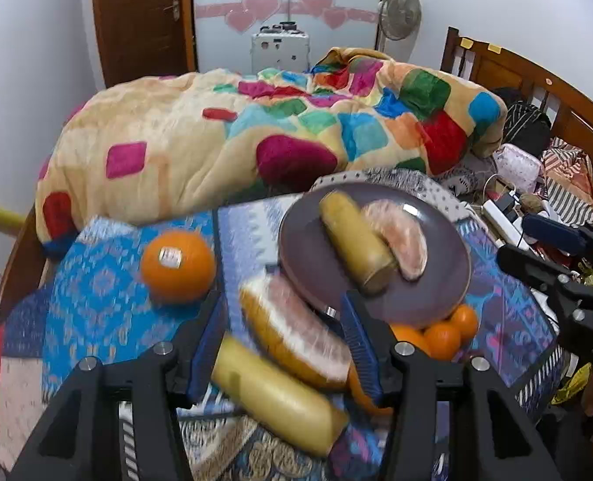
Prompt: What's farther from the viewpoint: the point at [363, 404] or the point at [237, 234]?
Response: point at [237, 234]

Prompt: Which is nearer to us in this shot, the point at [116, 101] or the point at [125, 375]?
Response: point at [125, 375]

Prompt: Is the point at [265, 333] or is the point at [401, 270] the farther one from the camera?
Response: point at [401, 270]

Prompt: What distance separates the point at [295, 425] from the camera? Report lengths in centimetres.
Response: 13.2

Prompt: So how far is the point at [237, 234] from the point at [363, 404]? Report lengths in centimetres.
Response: 20.5

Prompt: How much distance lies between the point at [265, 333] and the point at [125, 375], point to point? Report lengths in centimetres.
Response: 11.9

